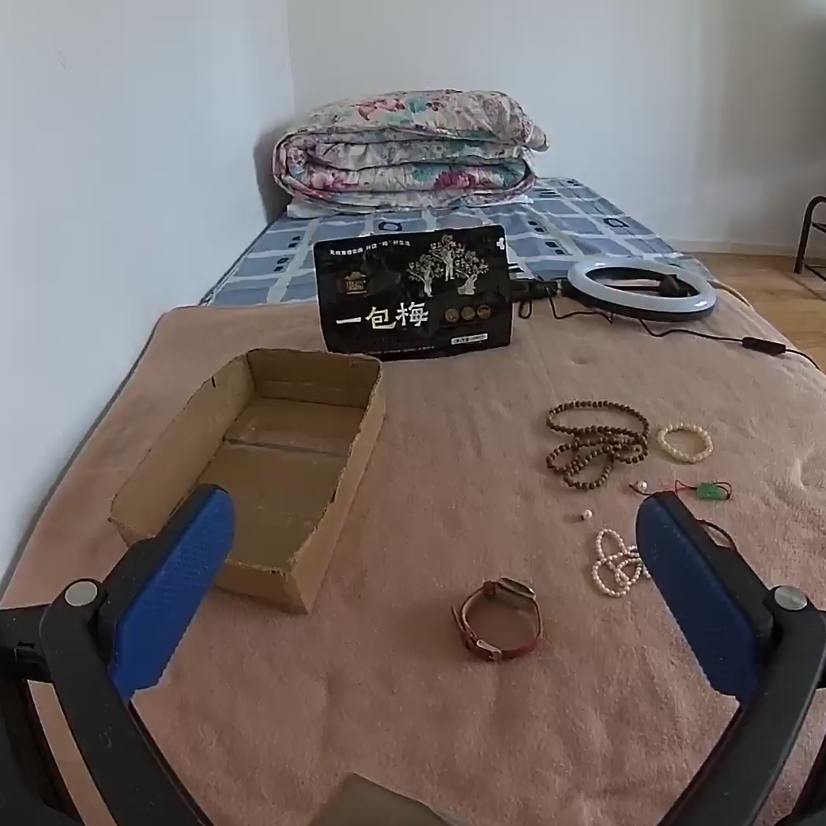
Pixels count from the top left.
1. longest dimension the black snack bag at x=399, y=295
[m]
0.236 m
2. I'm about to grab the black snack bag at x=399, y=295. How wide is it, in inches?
6.0 in
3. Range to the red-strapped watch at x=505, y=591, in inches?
12.1 in
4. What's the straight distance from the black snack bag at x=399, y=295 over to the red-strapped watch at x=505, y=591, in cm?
37.8 cm
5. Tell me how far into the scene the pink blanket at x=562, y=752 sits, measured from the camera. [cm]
21.1 cm
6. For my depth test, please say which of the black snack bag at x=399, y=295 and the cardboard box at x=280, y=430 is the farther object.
The black snack bag
